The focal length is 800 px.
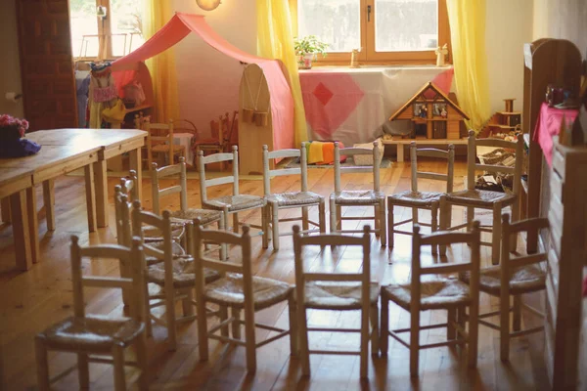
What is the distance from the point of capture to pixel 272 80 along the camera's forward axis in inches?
315

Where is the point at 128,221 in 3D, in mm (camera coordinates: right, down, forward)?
(-784, 123, 3820)

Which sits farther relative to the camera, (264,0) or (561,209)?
(264,0)

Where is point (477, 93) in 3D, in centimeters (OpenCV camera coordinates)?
(195, -108, 848)

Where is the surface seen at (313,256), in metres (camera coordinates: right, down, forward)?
(0.13, 0.40, 5.24)

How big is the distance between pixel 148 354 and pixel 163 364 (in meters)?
0.15

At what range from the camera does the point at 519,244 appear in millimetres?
5355

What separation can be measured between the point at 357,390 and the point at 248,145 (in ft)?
15.9

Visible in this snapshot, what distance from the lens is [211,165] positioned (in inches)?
337

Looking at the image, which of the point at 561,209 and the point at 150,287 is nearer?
the point at 561,209

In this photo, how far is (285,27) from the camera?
8609 millimetres

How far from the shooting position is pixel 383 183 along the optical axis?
7.45 metres

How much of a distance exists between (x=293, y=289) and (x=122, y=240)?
0.94 metres

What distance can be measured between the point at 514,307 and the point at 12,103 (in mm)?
6639

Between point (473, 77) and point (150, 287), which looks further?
point (473, 77)

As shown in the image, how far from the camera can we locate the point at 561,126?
3242mm

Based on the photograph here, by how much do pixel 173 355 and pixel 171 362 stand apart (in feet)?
0.24

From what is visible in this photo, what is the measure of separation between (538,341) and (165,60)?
20.5 feet

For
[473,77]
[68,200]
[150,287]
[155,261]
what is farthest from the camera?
[473,77]

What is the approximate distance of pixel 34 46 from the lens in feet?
28.2

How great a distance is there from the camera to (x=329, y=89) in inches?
347

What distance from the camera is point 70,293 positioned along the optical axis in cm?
464

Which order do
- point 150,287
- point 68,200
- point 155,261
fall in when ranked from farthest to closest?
1. point 68,200
2. point 150,287
3. point 155,261
